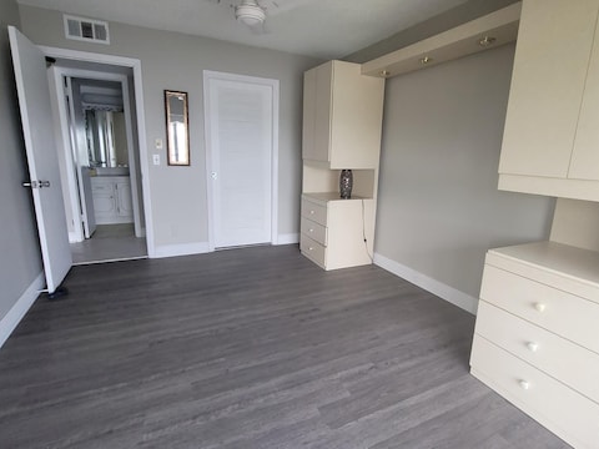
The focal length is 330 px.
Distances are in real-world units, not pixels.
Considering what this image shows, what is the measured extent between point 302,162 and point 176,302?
247cm

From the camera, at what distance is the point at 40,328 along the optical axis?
254cm

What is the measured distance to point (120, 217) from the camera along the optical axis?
6.16 m

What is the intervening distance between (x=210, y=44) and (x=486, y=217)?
3544 mm

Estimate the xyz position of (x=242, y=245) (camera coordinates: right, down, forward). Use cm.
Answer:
(-78, 29, 468)

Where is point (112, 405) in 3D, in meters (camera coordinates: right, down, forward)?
(-0.97, 0.95, 1.80)

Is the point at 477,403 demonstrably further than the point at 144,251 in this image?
No

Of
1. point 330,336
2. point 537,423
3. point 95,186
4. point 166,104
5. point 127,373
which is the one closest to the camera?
point 537,423

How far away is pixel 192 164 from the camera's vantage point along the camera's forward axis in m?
4.12

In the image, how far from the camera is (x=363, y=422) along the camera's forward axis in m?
1.67

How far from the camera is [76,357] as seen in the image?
2.21 meters

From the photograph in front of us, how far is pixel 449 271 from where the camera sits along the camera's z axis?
2.99 meters

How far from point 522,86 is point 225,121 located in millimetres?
3366

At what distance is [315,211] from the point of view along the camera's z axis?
4.03 m

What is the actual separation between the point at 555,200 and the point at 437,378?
1384 mm

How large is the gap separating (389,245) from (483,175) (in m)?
1.41

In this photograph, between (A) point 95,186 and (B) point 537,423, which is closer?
(B) point 537,423

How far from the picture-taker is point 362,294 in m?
3.17

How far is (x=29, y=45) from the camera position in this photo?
9.53 ft

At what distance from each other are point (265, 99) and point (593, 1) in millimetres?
3518

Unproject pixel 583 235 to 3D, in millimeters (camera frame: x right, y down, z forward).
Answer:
(1723, 64, 1907)

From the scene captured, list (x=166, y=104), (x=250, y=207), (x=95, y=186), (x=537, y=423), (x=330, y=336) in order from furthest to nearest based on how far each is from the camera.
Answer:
(x=95, y=186) → (x=250, y=207) → (x=166, y=104) → (x=330, y=336) → (x=537, y=423)

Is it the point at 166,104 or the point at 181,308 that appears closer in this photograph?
the point at 181,308
